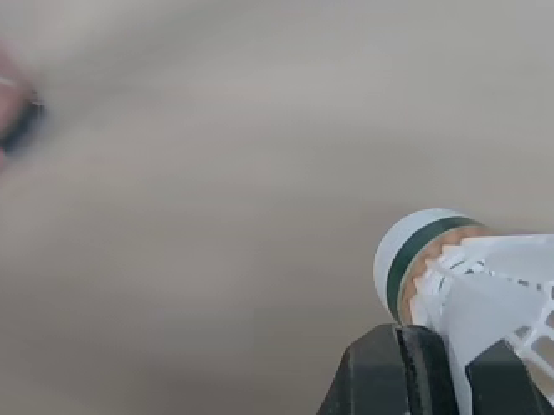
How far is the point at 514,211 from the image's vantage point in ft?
0.504

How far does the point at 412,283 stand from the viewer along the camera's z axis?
113 mm

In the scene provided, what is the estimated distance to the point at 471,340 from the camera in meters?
0.078

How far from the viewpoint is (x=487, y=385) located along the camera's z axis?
0.067 m

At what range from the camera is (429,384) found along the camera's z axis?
0.070 meters

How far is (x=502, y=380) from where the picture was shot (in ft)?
0.220
